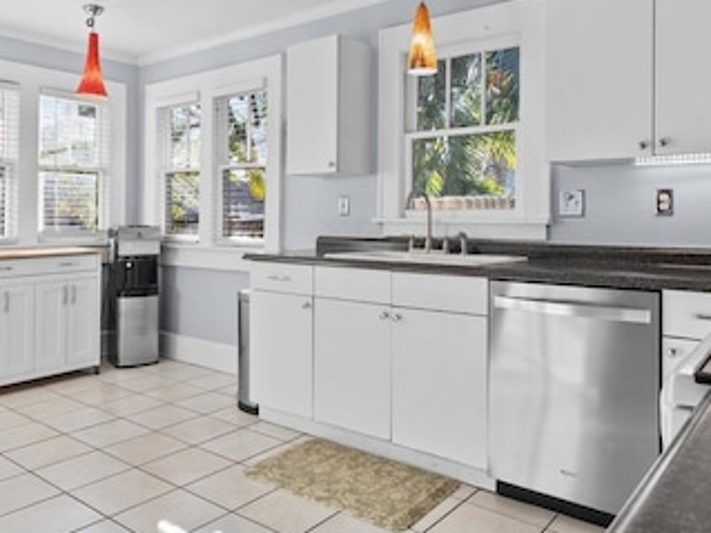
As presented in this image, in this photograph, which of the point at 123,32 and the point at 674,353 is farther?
the point at 123,32

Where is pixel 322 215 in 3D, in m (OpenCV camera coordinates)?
(-0.23, -0.35, 4.30)

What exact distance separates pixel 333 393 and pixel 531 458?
1068 mm

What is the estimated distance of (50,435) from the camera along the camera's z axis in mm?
3452

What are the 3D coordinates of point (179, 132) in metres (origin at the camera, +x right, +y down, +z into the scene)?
(-1.48, -1.12, 5.26)

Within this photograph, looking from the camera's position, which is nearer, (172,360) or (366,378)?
(366,378)

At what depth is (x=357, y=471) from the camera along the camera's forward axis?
3051 mm

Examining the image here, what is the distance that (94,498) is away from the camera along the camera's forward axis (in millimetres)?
2721

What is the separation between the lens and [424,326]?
2.99 meters

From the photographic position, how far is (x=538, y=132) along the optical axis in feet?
10.8

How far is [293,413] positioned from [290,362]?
0.28m

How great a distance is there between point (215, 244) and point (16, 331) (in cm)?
148

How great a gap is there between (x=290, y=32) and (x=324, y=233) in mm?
1434

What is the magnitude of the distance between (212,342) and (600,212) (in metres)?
3.05

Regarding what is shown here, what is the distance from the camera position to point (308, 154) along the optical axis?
3.93 m

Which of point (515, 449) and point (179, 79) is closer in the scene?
point (515, 449)

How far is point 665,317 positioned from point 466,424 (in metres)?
0.97

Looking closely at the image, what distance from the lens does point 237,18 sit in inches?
173

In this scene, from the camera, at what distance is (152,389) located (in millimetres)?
4367

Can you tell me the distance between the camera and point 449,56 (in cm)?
363

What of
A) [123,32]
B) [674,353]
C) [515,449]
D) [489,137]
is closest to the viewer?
[674,353]

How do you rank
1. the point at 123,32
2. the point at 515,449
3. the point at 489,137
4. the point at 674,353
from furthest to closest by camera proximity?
1. the point at 123,32
2. the point at 489,137
3. the point at 515,449
4. the point at 674,353

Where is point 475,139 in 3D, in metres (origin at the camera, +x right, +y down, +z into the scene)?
(0.67, -0.72, 3.59)
